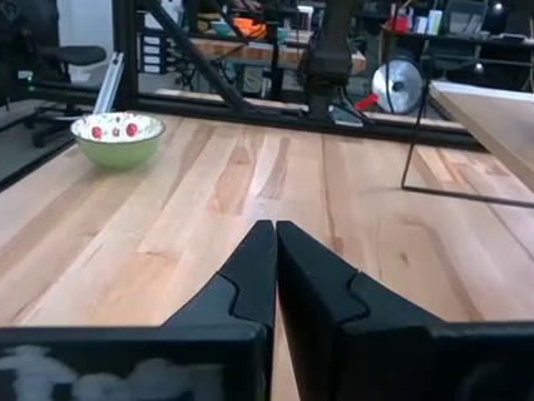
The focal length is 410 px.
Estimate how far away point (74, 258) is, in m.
0.368
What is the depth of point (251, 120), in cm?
76.8
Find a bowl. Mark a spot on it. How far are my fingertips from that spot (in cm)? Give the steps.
Where the fingertips would meet: pixel (285, 245), depth ≈ 10.9 cm
Bowl: pixel (114, 154), depth ≈ 50.7 cm
Forward = object depth − fingertip depth = 50.7 − 10.9 = 39.8 cm
Right of the fingertips ≈ -17.4 cm
Down from the fingertips ≈ -4.5 cm
Distance = √(forward² + right² + down²) = √(39.8² + (-17.4)² + (-4.5)²) = 43.7 cm
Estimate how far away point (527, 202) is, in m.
0.548
